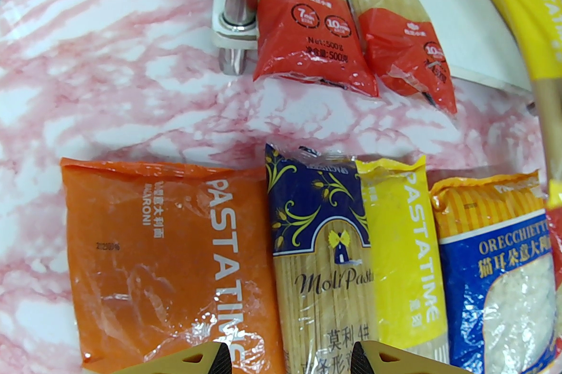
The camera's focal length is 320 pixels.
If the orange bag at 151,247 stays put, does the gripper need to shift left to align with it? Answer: yes
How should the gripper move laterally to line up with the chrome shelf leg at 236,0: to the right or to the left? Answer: left
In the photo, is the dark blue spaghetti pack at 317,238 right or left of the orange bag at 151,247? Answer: right
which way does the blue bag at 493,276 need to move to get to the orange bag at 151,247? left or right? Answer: left
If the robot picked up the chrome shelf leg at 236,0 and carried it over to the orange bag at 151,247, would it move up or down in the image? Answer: down
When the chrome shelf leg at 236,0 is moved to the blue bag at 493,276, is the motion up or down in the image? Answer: down
